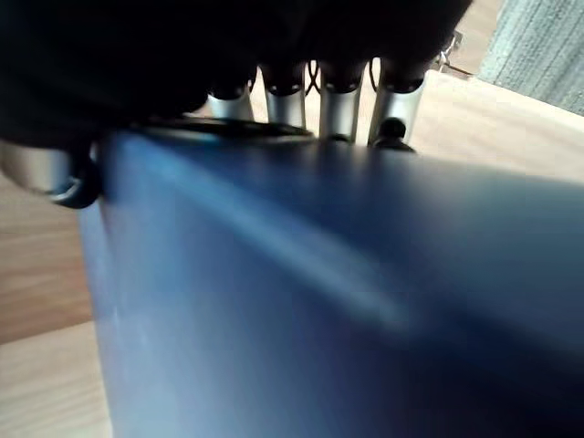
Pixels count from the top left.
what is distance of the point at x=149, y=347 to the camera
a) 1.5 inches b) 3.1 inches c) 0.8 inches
b
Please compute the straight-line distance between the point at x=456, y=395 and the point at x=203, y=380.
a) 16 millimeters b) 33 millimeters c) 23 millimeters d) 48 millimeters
d
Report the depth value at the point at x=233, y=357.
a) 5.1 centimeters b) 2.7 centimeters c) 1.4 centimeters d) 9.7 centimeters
a
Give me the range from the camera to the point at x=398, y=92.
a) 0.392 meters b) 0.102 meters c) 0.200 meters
b
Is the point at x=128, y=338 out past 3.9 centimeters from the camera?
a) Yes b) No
a
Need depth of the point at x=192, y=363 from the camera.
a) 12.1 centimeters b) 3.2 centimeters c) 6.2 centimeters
c
